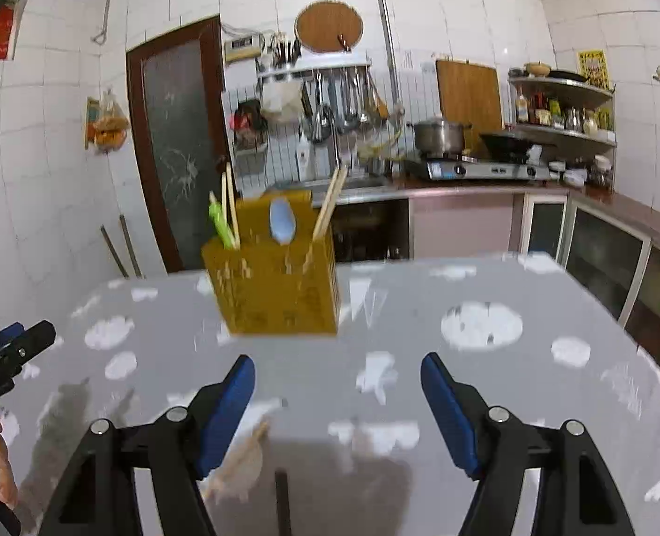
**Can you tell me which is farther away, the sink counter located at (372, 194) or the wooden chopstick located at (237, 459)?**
the sink counter

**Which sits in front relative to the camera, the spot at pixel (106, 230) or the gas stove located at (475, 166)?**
the gas stove located at (475, 166)

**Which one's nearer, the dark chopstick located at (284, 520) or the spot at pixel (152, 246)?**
the dark chopstick located at (284, 520)

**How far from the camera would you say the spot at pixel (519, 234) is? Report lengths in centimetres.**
approx. 116 centimeters

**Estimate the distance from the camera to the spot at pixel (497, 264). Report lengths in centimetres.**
approx. 45 centimeters

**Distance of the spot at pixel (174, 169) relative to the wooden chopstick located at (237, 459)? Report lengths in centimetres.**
approx. 173 centimeters

